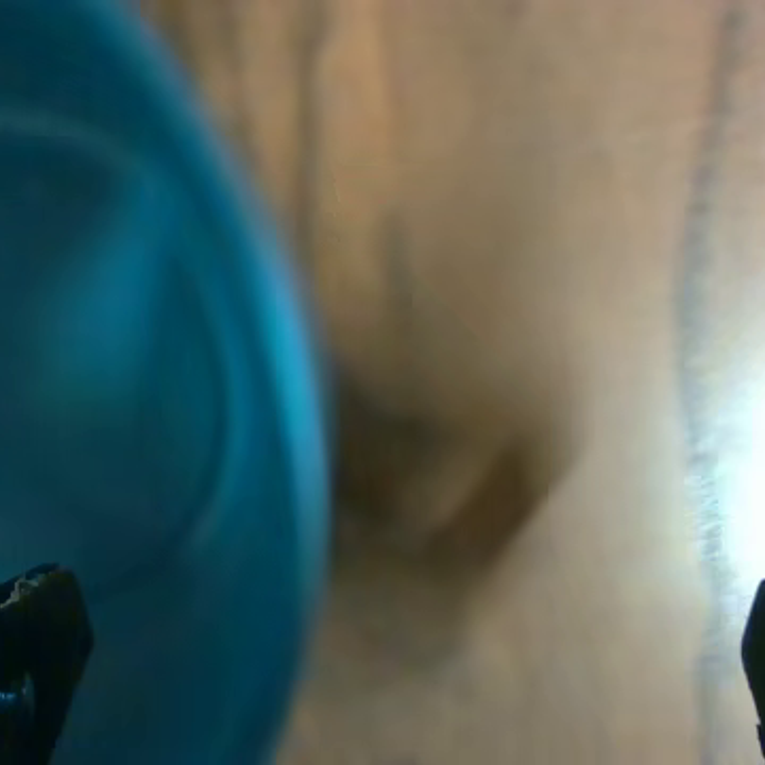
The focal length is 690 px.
how far left or right do the fingers have to go to be in line with the blue bowl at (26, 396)
Give it in m.
From here, 0.082 metres left.
In the gripper's frame of reference, is the blue bowl up or down from the jaws' axis, and how much (m)?
It's 0.007 metres up.
What's the along-axis gap between the gripper tips and the blue bowl (m)?
Roughly 0.060 metres.
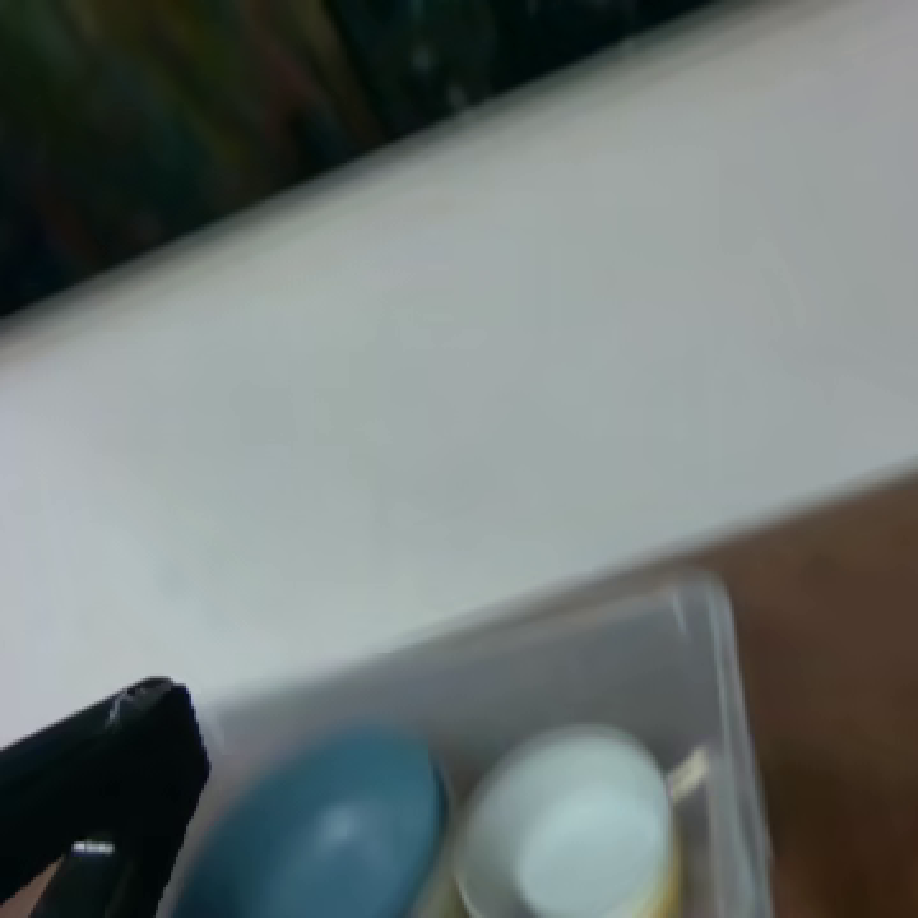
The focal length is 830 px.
how far left or right do the fingers have to go to be in line with the container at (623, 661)
Give it in m.
From here, 0.020 metres right.
What's the along-axis gap between the gripper tips and the container (m)?
Roughly 0.313 metres.
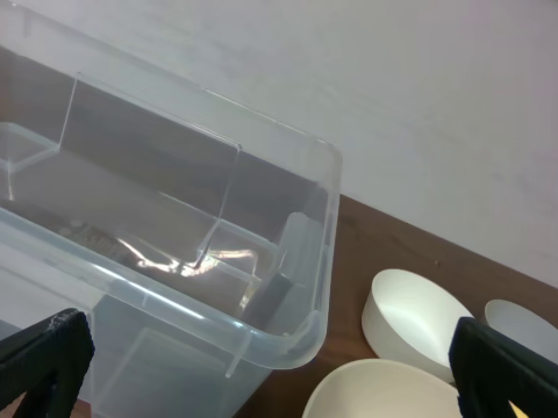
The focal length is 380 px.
how far left or right do the fingers have to go to be in line with the bowl at (515, 321)
Give it in m.
From here, 0.275 metres right.
What's the along-axis gap between the gripper tips and the bowl at (515, 321) (m)?
Roughly 0.254 metres.
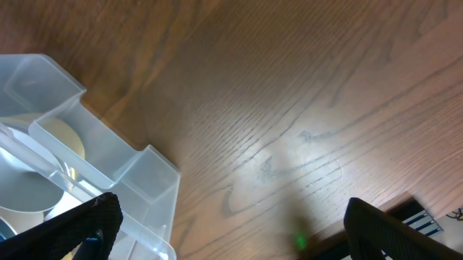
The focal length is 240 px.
how far left or right do the fingers have to go to be in line with the container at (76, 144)
Give it in m.
From here, 0.206 metres left.
What's the along-axis gap between the gripper tips and the container (m)?
Roughly 0.201 metres.
